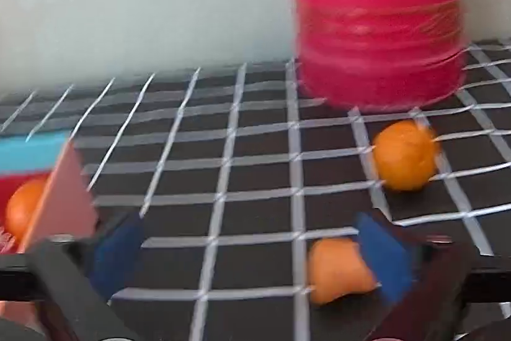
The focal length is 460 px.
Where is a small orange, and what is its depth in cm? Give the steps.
Location: (406, 150)
Edges: (405, 120), (405, 190)
Apparent span = 190 − 120 = 70 px
Real span ≈ 3.9 cm
Distance from the camera = focal length × real span / apparent span = 460 × 3.9 / 70 = 25.6 cm
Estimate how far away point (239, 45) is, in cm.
47.7
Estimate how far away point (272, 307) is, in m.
0.194
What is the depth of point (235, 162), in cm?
30.6
